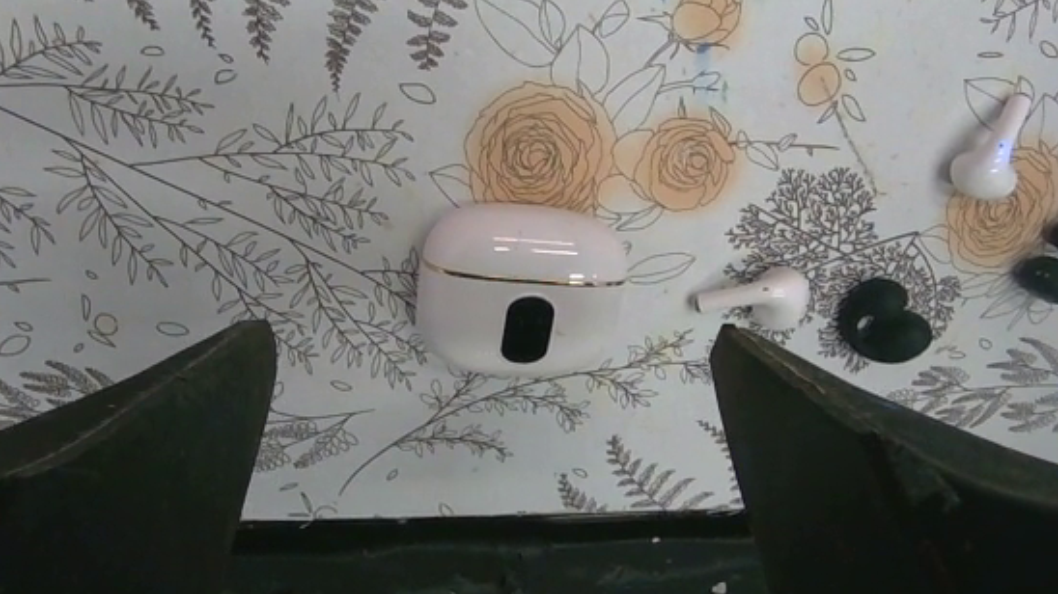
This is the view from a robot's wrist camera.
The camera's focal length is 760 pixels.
the black earbud near <877, 324> width estimate: 2.0cm
the white charging case width across: 5.2cm
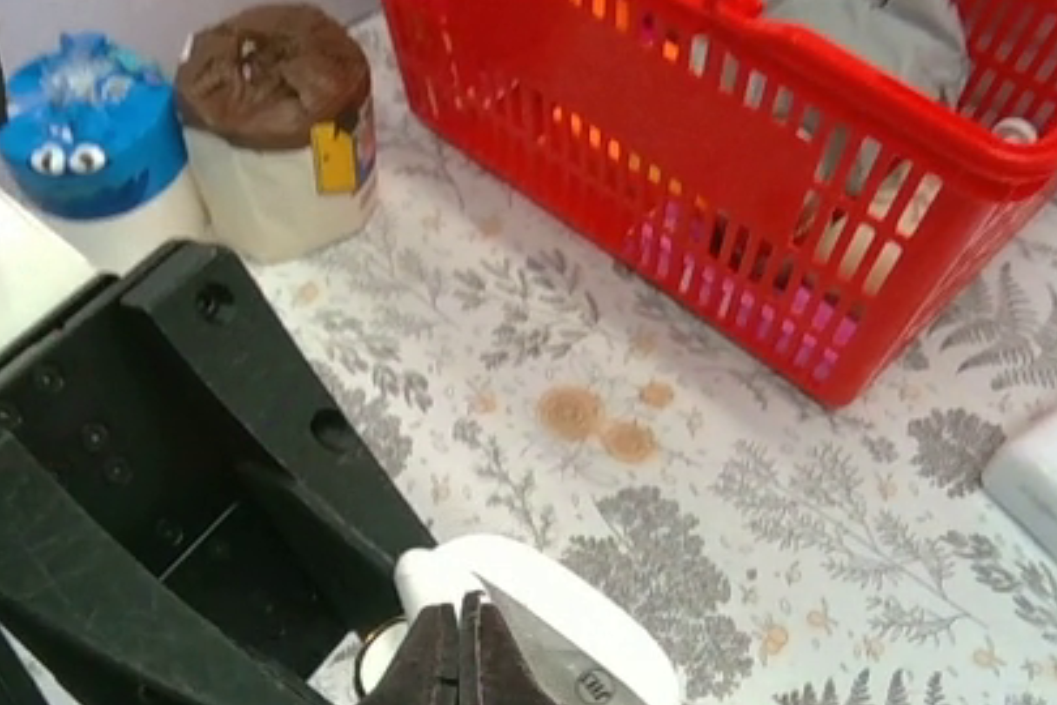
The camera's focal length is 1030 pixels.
the lid near <275, 71> width estimate: 11.3cm
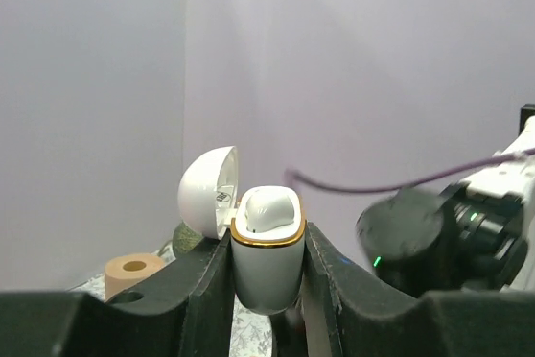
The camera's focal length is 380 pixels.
the tiny white earbud width estimate: 1.5cm
